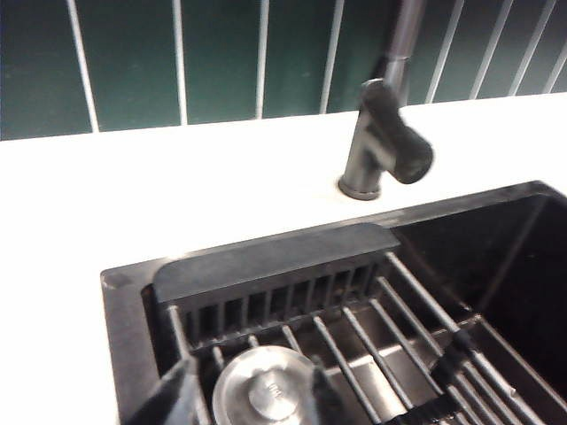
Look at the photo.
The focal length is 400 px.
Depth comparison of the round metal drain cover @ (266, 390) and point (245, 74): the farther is point (245, 74).
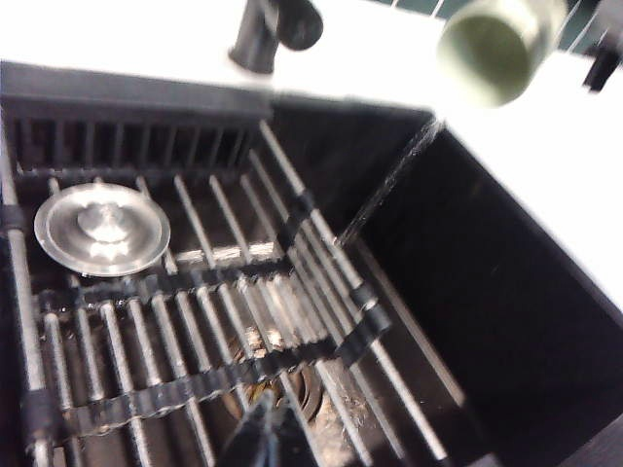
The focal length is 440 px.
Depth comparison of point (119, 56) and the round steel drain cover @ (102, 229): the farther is point (119, 56).
